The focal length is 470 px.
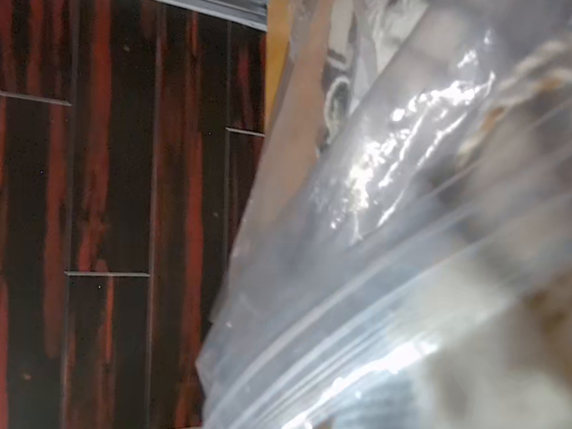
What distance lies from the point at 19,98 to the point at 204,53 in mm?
277

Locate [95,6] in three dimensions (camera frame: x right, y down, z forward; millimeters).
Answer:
(-280, -286, 751)

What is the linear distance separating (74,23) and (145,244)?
318mm

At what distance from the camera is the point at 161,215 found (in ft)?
2.460

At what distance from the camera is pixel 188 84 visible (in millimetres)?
784

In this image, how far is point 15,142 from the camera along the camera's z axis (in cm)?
69.8

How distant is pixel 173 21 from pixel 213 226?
12.22 inches

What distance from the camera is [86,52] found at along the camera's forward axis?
74.1 centimetres

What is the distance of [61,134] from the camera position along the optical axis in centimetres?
71.7

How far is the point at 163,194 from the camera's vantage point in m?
0.754

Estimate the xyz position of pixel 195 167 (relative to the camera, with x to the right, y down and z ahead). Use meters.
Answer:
(-0.140, -0.067, 0.774)

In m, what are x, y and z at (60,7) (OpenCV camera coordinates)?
(-0.324, -0.277, 0.736)

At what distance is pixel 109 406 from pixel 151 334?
11.3 cm

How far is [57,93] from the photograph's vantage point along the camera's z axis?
0.721m

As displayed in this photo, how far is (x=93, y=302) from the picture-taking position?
2.313ft

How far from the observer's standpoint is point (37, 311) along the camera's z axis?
682 millimetres
